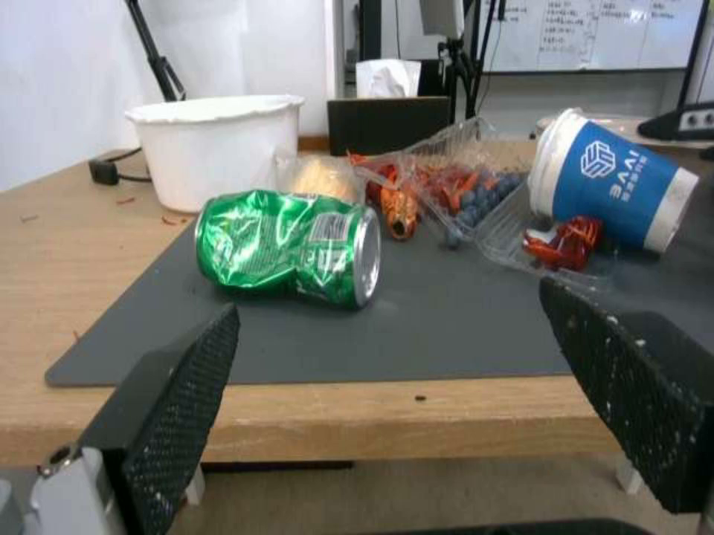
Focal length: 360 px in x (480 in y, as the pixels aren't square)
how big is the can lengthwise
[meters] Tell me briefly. Best guess, 0.145 meters.
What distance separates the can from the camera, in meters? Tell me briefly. Estimated at 0.276 meters.
